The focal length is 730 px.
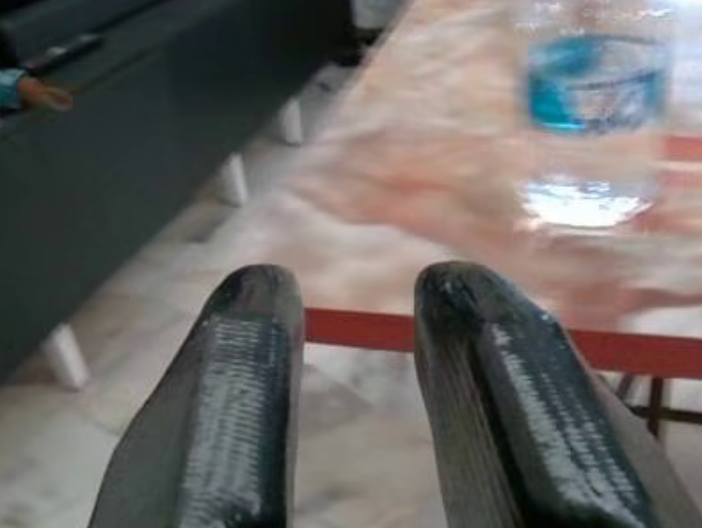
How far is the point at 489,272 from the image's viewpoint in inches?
3.54

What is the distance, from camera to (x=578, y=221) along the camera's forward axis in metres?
0.306

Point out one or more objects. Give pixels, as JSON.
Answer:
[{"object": "blue band", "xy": [594, 84]}]

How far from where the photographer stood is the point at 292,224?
0.342 metres

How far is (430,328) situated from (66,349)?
1348 millimetres

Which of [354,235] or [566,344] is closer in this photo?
[566,344]

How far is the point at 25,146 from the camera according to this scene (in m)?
1.007

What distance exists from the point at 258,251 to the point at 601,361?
0.491 feet

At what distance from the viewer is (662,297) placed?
0.268m

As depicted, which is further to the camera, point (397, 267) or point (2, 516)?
point (2, 516)

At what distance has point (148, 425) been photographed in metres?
0.065

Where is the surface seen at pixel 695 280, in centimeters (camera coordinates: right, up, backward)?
(12.7, -0.6, -27.4)

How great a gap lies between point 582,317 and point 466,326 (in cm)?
20.3

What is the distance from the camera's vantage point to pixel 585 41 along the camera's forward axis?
0.266 metres

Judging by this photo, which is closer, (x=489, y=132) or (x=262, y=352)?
(x=262, y=352)

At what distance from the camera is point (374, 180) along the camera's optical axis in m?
0.370

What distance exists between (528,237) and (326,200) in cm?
10.1

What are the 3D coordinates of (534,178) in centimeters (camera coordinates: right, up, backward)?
(7.7, 3.7, -31.1)
